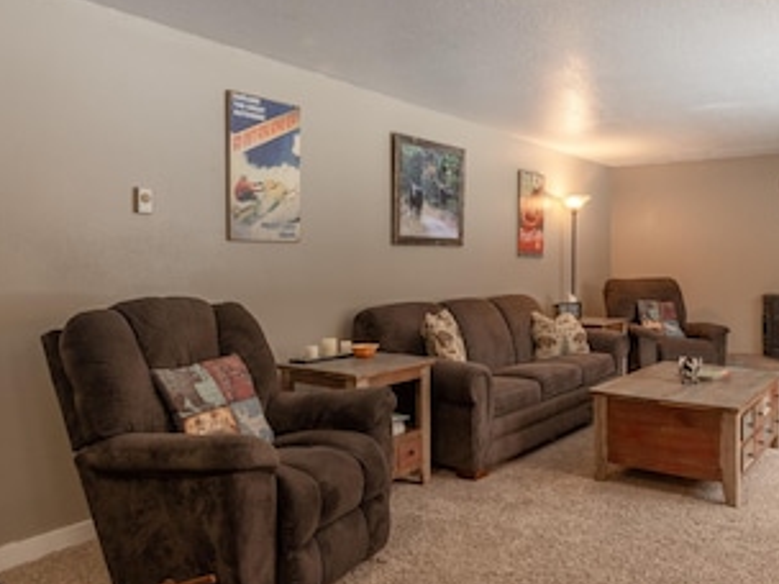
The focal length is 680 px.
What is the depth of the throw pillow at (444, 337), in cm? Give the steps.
Endpoints: (439, 307), (456, 362)
Real size ≈ 35.8 cm
Size in the image = √((456 - 439)² + (362 - 307)²) = 58 px
Distance from the camera = focal length · real size / size in the image = 680 · 35.8 / 58 = 419.7 cm
